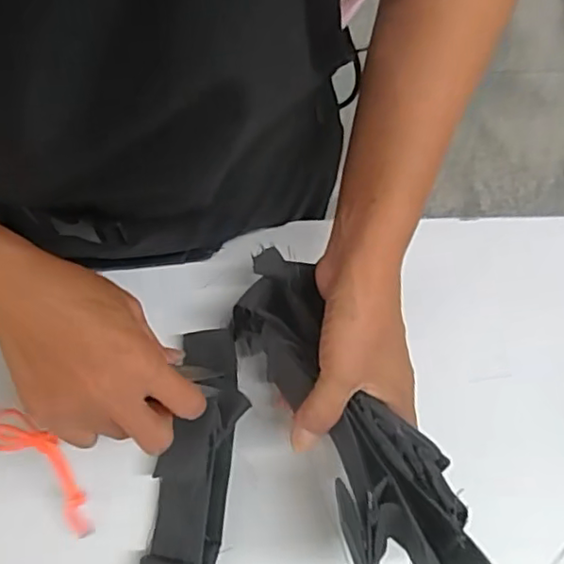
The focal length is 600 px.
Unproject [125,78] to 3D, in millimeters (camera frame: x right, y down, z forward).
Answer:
(-52, -67, 191)

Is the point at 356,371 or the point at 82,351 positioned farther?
the point at 356,371

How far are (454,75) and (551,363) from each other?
9.45 inches

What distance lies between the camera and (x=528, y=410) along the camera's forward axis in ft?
1.48

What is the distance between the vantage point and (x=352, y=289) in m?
0.33

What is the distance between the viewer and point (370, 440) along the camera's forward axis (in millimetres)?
323

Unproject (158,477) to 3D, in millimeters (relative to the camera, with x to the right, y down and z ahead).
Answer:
(-82, 128, 389)

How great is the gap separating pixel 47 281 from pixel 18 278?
0.01 metres

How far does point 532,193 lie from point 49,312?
4.893 ft

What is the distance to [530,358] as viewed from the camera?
46.8 centimetres

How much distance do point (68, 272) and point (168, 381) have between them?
0.07 metres

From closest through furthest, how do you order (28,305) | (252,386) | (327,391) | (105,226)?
(28,305), (327,391), (105,226), (252,386)

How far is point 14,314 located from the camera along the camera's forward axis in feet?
0.92

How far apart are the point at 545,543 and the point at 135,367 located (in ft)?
0.97

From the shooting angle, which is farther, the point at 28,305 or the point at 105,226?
the point at 105,226

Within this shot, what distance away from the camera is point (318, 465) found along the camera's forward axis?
0.42 m

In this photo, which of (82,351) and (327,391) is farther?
(327,391)

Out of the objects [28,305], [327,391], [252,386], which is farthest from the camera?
[252,386]

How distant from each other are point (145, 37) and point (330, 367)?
0.653 feet

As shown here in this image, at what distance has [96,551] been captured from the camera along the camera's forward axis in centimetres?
37.6

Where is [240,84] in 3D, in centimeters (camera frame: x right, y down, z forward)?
(-1.6, -7.3, 22.0)

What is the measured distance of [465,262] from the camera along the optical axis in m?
0.49

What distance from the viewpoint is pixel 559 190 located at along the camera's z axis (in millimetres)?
1592
